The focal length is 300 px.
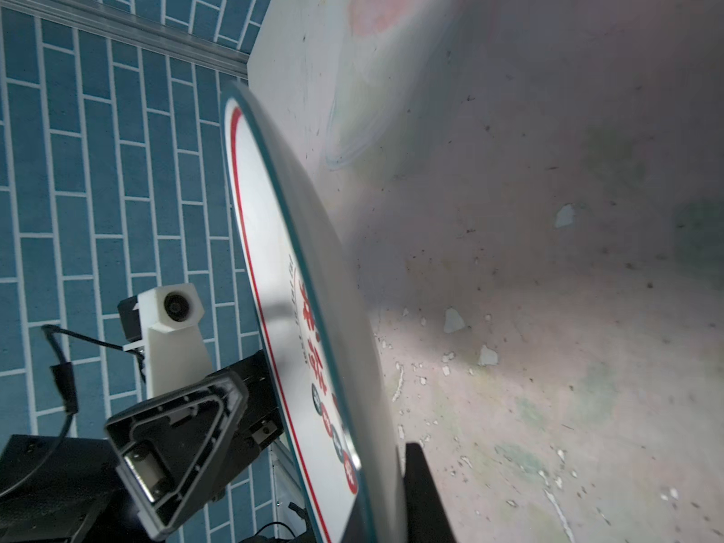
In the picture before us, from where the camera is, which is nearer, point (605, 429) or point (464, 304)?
point (605, 429)

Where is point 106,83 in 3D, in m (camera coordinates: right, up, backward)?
(-0.429, 0.297, -0.568)

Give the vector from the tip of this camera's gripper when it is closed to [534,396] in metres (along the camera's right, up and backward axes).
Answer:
(0.093, -0.016, -0.077)

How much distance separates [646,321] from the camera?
125mm

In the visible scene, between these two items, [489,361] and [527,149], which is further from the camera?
[489,361]

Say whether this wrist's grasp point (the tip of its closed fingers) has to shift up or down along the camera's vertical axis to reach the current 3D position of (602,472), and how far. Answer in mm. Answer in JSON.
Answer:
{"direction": "down", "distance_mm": 42}

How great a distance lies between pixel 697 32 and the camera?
0.109 m

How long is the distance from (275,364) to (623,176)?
21.6 cm

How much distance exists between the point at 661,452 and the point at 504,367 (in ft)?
0.258

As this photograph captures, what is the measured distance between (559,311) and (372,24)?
0.285m

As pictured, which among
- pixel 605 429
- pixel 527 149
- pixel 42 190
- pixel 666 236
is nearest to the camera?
pixel 666 236

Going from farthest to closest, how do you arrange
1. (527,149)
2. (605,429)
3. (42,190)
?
(42,190) > (527,149) > (605,429)

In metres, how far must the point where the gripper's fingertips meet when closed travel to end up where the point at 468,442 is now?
0.153

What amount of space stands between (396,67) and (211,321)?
551mm

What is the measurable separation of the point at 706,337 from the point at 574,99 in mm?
116

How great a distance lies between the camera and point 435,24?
0.728 ft

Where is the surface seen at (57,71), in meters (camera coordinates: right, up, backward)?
(-0.478, 0.295, -0.540)

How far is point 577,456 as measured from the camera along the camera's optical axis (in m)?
0.151

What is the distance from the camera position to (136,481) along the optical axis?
0.176 m

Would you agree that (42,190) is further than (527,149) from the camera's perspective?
Yes

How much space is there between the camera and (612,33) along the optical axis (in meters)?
0.132

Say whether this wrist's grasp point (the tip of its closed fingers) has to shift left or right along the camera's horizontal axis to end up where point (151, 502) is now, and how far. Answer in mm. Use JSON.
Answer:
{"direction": "left", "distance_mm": 126}

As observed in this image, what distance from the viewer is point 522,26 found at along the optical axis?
0.167m

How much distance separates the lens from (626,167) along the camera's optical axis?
0.425ft

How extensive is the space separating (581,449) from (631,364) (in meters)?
0.052

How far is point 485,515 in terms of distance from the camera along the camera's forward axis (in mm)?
203

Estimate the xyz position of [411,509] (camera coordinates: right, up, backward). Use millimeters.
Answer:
(11, -50, -66)
